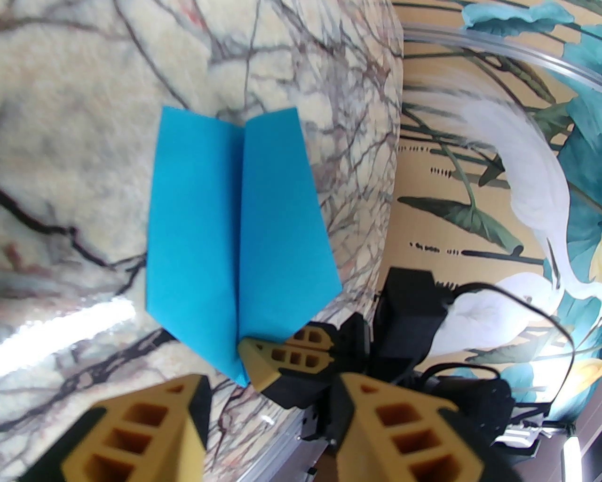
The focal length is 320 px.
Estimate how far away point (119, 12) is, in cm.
8.8
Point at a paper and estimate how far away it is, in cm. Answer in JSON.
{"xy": [231, 201], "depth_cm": 17.9}
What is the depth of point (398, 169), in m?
0.707
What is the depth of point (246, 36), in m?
0.156
